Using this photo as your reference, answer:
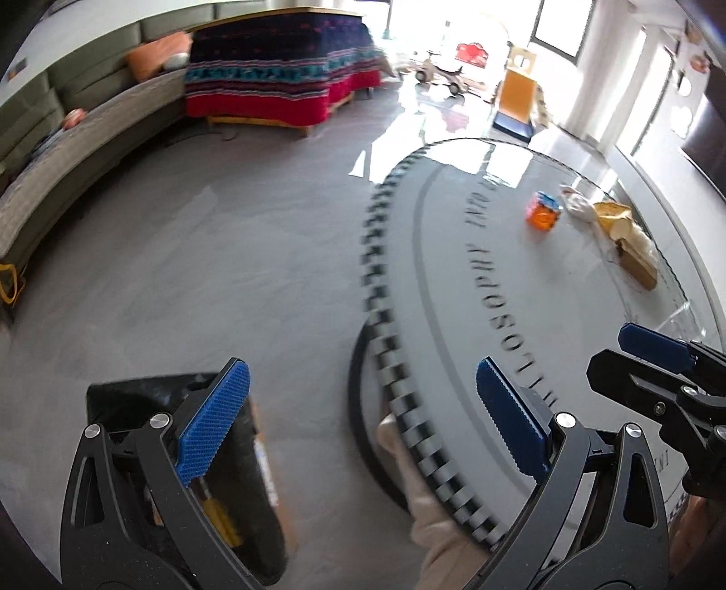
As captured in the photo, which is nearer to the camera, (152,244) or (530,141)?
(152,244)

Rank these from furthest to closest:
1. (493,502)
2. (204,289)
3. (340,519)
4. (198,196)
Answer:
(198,196)
(204,289)
(340,519)
(493,502)

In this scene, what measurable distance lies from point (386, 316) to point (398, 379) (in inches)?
2.02

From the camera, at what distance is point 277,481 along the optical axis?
1.465 feet

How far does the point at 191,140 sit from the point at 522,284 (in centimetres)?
165.7

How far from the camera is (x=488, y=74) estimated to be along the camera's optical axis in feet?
6.713

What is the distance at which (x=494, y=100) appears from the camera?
6.652 feet

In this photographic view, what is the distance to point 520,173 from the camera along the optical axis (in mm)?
407

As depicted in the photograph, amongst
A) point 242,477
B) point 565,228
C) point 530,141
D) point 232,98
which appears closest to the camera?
point 242,477

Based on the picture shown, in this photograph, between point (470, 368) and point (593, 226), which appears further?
point (593, 226)

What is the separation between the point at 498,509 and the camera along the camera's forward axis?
135 millimetres

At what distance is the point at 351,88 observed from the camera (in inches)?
53.23

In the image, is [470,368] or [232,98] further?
[232,98]

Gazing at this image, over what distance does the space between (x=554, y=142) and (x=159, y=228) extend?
9.905ft

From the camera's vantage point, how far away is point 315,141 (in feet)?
3.868

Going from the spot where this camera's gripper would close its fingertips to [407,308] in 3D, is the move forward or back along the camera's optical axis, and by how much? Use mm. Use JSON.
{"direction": "forward", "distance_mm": 93}

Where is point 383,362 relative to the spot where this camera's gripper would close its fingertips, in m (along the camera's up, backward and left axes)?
(-0.017, -0.065, -0.014)

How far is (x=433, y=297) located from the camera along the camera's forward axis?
233 mm

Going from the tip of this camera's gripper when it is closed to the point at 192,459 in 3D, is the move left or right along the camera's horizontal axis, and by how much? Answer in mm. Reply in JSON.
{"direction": "left", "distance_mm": 50}

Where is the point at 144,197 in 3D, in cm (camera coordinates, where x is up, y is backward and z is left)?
(40.3, -87.7, 95.2)

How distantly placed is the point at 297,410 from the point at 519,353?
0.474m

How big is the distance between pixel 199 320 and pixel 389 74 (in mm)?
1804

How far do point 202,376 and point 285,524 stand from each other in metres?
0.355

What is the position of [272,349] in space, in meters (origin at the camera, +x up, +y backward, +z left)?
(-0.137, -0.611, 0.211)

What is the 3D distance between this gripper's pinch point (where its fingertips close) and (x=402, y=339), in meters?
0.082

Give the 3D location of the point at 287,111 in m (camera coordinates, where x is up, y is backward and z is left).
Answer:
(0.818, -1.057, 0.350)

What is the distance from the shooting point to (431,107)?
174.9 centimetres
